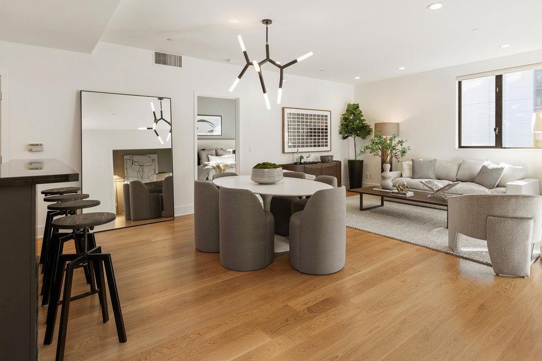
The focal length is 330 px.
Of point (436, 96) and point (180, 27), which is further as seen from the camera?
point (436, 96)

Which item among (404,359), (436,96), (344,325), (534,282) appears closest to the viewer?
(404,359)

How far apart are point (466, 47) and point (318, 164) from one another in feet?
10.7

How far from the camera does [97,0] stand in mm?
2862

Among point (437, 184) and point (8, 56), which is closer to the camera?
point (8, 56)

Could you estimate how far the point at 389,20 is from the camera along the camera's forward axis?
3.72m

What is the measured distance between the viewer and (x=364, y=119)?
734 cm

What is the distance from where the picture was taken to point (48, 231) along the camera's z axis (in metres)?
2.76

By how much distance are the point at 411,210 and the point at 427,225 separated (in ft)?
3.11

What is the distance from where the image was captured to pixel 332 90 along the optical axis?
7432 millimetres

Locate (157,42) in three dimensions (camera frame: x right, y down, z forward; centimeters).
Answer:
(-153, -188, 458)

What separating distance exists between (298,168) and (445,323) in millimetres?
4621

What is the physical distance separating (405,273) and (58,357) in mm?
2488

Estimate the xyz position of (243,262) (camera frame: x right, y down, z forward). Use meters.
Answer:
(-0.24, 0.73, 2.95)

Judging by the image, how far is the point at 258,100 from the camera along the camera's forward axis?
6.20m

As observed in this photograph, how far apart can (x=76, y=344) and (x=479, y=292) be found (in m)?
2.72

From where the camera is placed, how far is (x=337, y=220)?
2778 mm

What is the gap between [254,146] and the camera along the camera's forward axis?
6.22m

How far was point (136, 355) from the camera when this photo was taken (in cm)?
183

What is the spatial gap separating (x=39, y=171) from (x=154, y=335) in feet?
3.75

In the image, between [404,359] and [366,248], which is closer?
[404,359]

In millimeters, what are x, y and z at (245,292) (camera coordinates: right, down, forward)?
(-194, 862, 2549)

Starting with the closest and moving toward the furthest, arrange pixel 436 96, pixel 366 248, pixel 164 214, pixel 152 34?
pixel 366 248 → pixel 152 34 → pixel 164 214 → pixel 436 96
